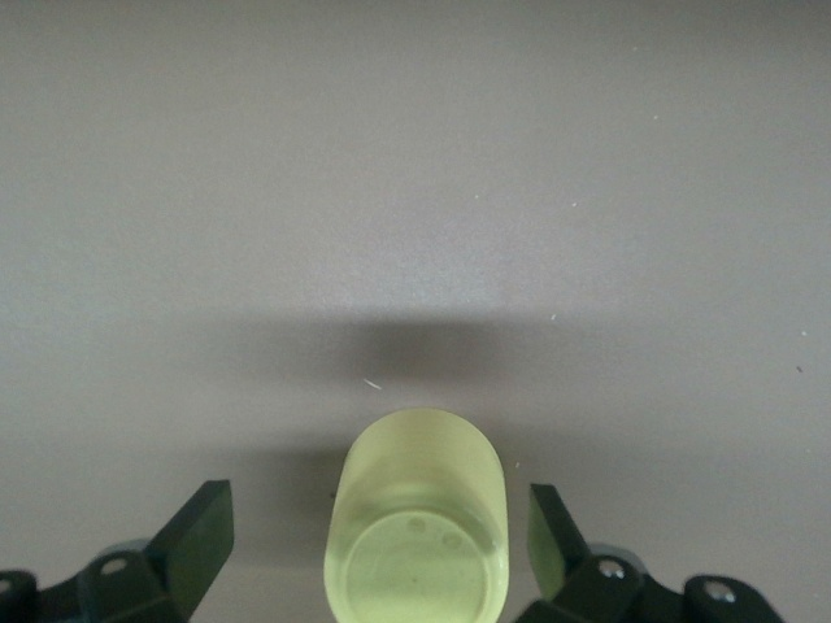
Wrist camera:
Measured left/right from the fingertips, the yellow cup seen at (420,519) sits 1.1 centimeters to the right.
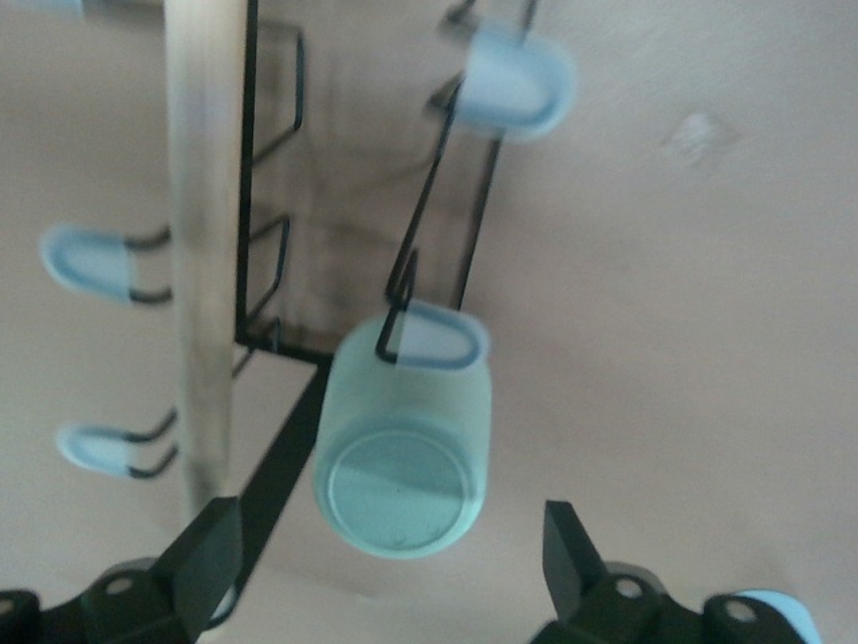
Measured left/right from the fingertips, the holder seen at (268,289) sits 8.6 centimeters to the left.
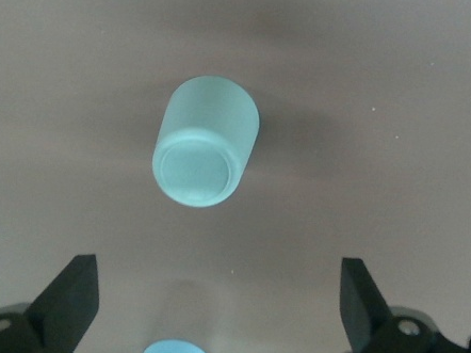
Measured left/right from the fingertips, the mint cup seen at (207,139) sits 1.5 centimeters to the left.
